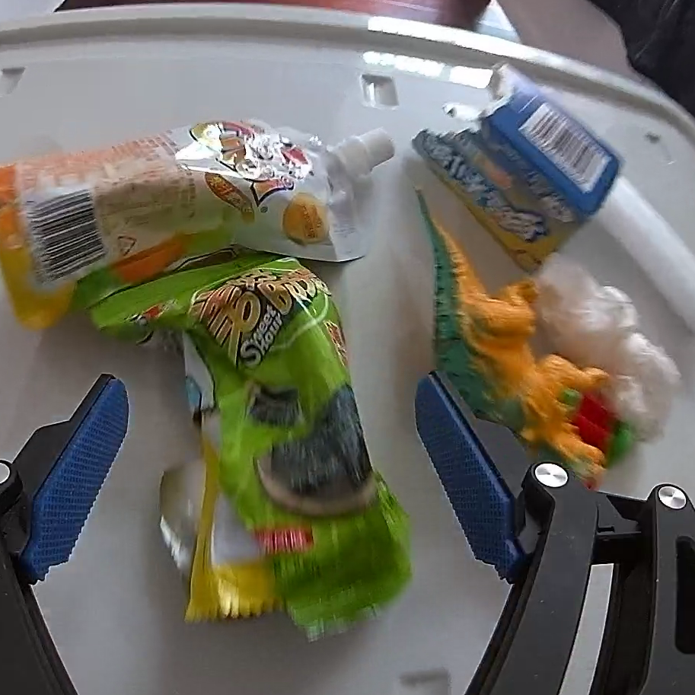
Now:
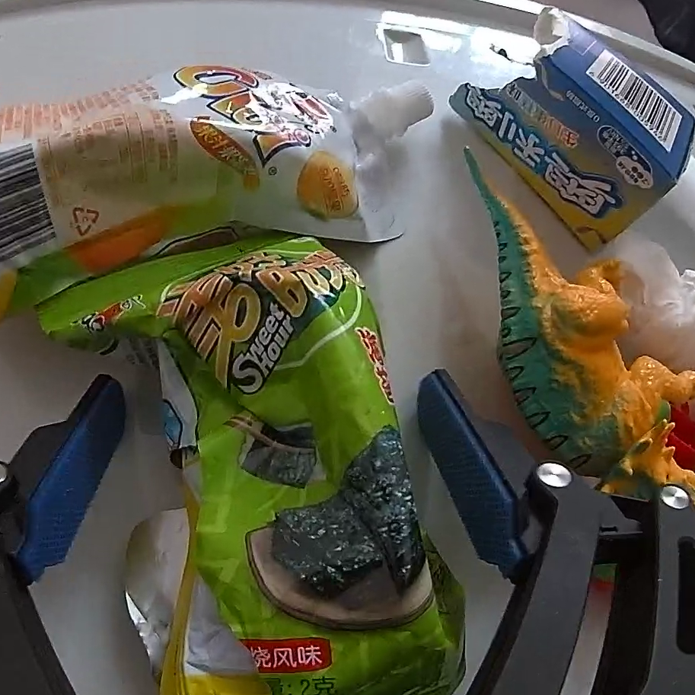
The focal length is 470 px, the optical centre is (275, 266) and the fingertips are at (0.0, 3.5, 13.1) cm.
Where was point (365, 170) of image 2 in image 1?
[337, 203]
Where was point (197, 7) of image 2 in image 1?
[199, 48]
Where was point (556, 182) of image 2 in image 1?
[495, 213]
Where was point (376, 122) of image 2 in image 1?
[347, 164]
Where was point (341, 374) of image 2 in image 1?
[315, 350]
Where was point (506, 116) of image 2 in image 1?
[457, 159]
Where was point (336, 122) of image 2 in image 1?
[314, 167]
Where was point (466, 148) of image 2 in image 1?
[418, 188]
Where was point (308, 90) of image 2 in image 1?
[294, 137]
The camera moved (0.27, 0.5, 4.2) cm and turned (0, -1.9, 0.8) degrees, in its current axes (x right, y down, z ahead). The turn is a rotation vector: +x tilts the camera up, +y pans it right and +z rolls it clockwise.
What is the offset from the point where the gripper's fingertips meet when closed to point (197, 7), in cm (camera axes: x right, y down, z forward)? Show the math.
Match in image 1: (199, 48)
Lens distortion: too large to triangulate
Estimated depth ~ 21.6 cm
Right of the camera ~ -4.1 cm
Down from the camera ~ -13.5 cm
From the fingertips = (right, down, depth) - fingertips = (-4.1, -13.5, 21.6) - (0.0, 3.5, 13.1) = (-4.1, -17.0, 8.5) cm
Between the fingers? no
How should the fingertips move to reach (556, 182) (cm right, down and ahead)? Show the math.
Match in image 1: (495, 213)
Lens distortion: too large to triangulate
Estimated depth ~ 14.3 cm
Right of the camera ~ 10.0 cm
Down from the camera ~ -3.0 cm
From the fingertips = (right, down, depth) - fingertips = (10.0, -3.0, 14.3) - (0.0, 3.5, 13.1) = (10.0, -6.5, 1.2) cm
Between the fingers? no
